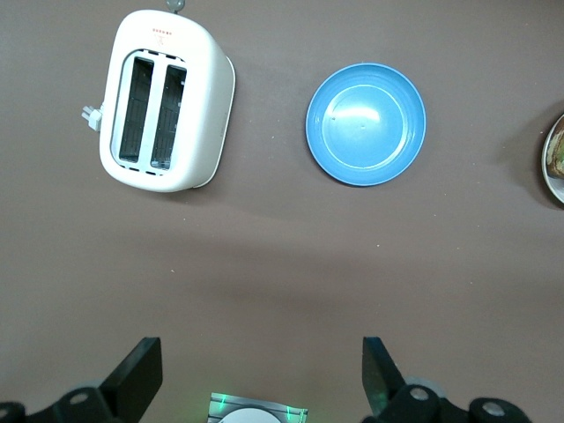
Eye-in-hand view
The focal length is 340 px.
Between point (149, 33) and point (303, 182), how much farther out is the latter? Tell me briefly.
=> Point (303, 182) is farther by 7.6 inches.
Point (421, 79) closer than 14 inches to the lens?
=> no
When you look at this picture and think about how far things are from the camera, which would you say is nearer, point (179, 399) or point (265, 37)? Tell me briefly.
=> Point (265, 37).
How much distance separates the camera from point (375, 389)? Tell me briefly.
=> That's 5.0 inches.
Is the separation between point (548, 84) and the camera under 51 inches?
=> yes
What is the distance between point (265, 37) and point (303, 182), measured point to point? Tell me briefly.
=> I get 9.8 inches.
